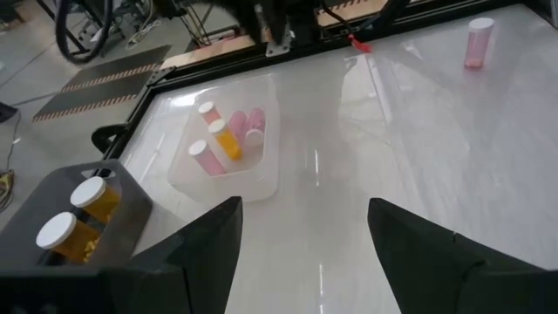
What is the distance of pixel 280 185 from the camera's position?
0.36 m

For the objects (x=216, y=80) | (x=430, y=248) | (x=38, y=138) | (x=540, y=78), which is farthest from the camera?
(x=38, y=138)

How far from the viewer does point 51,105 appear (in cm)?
306.3

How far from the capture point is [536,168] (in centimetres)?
27.7

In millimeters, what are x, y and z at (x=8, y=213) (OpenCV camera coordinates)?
(-1978, 388, 2024)

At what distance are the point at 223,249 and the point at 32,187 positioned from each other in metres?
2.82

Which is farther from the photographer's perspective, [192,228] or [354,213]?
[354,213]

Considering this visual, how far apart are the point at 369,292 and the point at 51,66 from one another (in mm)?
5136

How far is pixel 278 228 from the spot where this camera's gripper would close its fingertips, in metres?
0.22

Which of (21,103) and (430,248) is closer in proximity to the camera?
(430,248)

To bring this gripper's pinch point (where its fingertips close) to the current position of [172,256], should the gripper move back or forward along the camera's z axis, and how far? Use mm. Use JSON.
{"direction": "back", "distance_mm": 48}

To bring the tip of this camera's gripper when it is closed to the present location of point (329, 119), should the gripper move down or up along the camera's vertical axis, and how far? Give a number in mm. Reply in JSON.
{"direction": "up", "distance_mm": 77}

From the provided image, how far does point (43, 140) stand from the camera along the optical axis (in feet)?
8.51

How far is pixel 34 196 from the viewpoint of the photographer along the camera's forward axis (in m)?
0.37

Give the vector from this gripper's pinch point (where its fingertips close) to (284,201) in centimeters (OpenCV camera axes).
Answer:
(-0.6, 3.2, 23.5)

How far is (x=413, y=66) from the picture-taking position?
17.05 inches

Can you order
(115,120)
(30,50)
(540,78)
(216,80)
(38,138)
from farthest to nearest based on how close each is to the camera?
1. (30,50)
2. (38,138)
3. (115,120)
4. (216,80)
5. (540,78)

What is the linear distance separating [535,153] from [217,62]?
57.6 cm

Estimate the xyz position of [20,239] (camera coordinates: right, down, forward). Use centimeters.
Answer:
(-32.8, 10.0, 35.2)

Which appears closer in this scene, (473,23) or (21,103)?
(473,23)

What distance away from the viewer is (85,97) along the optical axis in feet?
9.67

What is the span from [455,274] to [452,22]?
552mm

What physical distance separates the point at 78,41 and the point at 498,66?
4.86 metres

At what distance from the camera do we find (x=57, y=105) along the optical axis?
3015mm

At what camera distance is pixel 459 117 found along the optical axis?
0.35 metres

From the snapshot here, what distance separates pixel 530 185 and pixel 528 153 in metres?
0.04

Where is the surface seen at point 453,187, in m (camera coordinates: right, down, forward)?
(0.179, 0.029, 0.291)
